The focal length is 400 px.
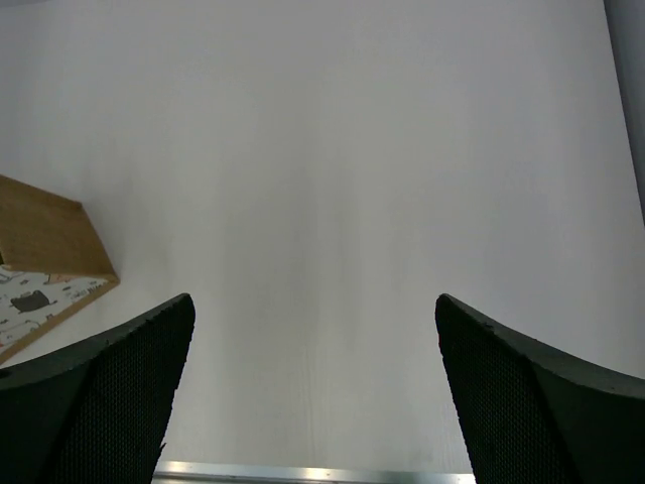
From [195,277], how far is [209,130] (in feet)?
0.68

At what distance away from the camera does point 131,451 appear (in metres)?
0.10

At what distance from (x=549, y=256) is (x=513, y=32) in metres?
0.30

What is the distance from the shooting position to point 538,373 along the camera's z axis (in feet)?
0.26

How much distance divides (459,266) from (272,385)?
0.26m

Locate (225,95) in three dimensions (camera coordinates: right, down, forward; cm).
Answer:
(-13.9, -21.5, 56.3)

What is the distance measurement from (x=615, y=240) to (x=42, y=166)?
2.547 feet

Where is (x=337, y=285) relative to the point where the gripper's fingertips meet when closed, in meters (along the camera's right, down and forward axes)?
(0.022, 0.029, 0.335)

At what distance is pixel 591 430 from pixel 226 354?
466 mm

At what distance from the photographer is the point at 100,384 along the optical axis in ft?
0.28

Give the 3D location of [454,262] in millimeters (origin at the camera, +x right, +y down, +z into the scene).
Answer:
(156, 20, 467)

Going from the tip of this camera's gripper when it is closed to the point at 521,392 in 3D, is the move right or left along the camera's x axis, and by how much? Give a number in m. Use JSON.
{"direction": "right", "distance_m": 0.047}

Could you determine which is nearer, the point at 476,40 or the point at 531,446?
the point at 531,446

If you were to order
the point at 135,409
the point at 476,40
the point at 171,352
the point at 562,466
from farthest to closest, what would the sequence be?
the point at 476,40, the point at 171,352, the point at 135,409, the point at 562,466

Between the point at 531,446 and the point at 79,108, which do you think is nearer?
the point at 531,446

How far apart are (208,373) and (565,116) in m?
0.54

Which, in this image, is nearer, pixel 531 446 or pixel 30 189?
pixel 531 446

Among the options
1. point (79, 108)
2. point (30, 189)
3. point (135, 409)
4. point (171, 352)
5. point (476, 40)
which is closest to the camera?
point (135, 409)

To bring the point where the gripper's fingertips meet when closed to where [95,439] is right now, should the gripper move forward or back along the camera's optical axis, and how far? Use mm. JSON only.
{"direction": "back", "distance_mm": 66}

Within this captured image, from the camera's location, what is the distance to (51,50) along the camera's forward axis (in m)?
0.63

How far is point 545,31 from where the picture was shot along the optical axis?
0.51 meters

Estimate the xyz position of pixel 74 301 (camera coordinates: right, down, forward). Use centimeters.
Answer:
(-32.4, 7.4, 51.0)

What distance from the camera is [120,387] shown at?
0.09 m

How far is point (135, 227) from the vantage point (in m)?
0.54

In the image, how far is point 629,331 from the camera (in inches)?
16.63

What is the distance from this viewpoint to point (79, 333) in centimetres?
52.5

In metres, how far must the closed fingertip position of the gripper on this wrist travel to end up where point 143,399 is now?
0.07
